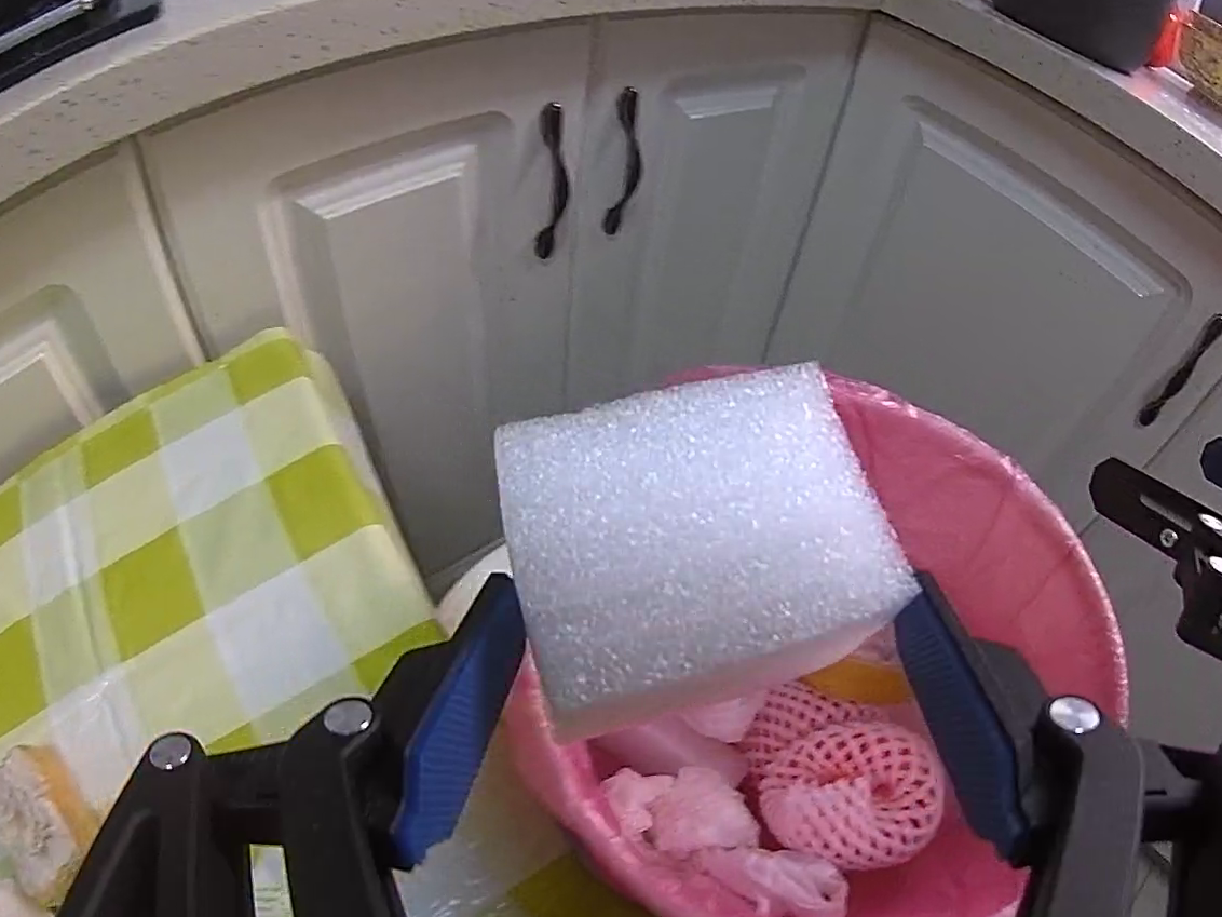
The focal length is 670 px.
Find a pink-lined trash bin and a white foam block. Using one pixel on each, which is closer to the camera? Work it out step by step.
Pink-lined trash bin: at (973, 524), depth ≈ 29.9 cm
White foam block: at (703, 543), depth ≈ 10.1 cm
Comparison: 10.1 < 29.9
Answer: white foam block
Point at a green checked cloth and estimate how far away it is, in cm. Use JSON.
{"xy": [205, 567], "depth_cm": 24.5}
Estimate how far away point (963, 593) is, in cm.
32.0
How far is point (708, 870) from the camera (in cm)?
25.5
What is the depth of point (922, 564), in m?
0.34
